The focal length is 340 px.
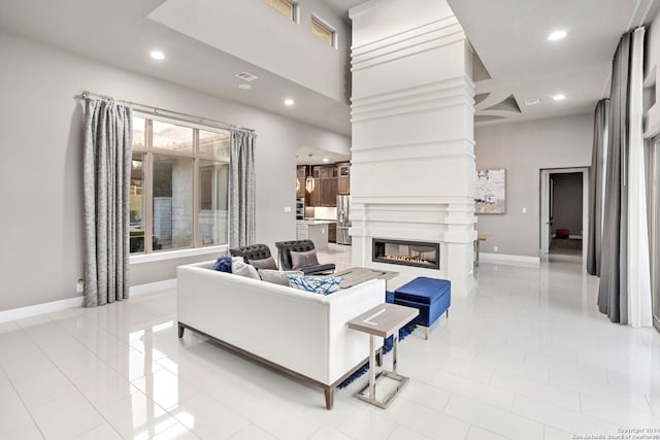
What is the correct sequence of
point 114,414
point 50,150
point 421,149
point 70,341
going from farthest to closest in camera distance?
point 421,149 → point 50,150 → point 70,341 → point 114,414

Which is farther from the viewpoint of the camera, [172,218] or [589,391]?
[172,218]

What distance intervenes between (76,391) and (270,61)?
4.45m

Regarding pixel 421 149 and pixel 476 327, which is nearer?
pixel 476 327

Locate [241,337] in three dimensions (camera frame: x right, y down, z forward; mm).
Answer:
(-742, 990, 2859)

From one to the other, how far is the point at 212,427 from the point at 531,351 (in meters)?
2.86

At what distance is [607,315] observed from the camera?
4191 mm

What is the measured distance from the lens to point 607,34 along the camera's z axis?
388 cm

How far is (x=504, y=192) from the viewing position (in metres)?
8.34

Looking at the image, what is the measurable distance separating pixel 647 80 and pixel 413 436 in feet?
15.1

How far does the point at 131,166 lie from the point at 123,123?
2.08ft

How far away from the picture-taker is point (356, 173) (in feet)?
20.2

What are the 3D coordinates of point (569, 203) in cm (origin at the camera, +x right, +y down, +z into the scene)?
(911, -63, 1291)

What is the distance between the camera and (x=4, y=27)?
380cm

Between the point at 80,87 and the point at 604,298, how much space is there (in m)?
7.30

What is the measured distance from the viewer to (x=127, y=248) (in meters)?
4.86

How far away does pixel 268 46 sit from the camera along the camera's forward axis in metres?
4.90

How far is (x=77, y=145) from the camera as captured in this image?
450cm

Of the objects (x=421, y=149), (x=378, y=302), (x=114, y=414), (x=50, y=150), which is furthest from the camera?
(x=421, y=149)

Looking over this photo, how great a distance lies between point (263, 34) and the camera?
190 inches

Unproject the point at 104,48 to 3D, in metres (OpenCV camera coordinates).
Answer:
(-2.85, -2.16, 4.29)

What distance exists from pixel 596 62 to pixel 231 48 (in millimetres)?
4968

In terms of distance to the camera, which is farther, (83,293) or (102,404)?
(83,293)
